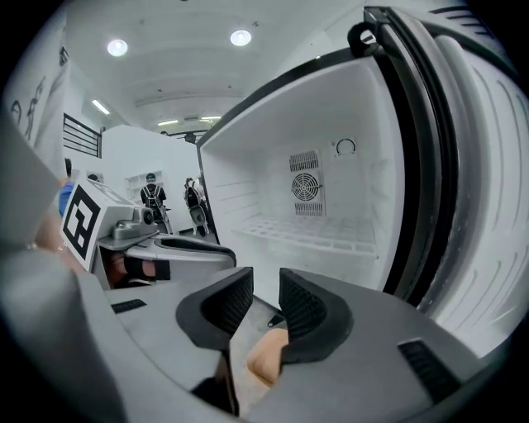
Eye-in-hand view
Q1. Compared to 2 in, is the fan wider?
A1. yes

